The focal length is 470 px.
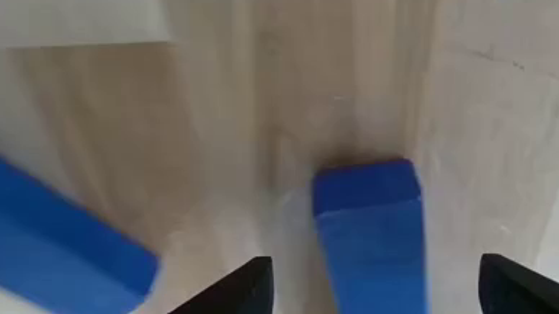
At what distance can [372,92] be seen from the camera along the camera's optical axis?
0.101m

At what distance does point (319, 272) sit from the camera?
0.136 metres

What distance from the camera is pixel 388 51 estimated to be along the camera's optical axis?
9.6 cm

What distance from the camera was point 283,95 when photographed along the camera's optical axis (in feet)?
0.339

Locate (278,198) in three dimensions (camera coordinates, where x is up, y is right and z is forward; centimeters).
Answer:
(-1.1, 0.0, 12.0)

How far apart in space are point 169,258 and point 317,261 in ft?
0.138

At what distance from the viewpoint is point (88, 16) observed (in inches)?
3.78

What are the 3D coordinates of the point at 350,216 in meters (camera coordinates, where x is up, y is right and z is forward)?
(-0.013, 0.016, 0.102)

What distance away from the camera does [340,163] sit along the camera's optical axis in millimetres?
113

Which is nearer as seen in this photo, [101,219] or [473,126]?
[473,126]

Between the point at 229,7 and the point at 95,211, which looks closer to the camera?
the point at 229,7

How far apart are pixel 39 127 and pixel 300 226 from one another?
6.5 cm

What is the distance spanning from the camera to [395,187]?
0.336ft

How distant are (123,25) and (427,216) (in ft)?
0.276

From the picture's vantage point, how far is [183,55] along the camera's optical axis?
99mm

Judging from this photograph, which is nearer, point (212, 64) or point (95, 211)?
point (212, 64)

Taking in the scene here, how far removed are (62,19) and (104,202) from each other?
4.6cm

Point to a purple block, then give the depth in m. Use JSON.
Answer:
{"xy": [370, 268], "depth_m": 0.111}
